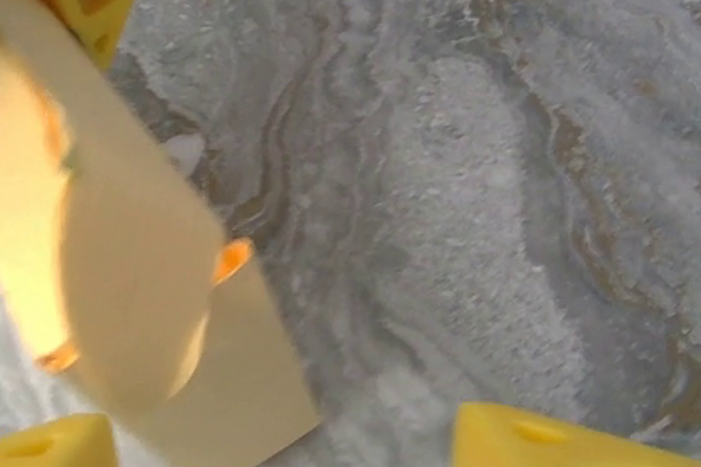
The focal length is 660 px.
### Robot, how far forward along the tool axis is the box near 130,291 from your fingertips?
Estimated 1.5 inches.

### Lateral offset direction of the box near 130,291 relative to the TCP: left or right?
I'm going with left.

